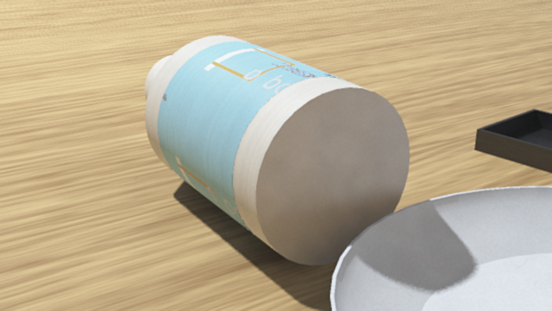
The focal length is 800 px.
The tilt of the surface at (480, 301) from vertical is 90°.
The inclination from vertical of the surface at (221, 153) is 11°.
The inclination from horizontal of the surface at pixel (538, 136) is 0°.
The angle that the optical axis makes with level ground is 20°.
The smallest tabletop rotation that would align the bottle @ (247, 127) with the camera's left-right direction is 59°.
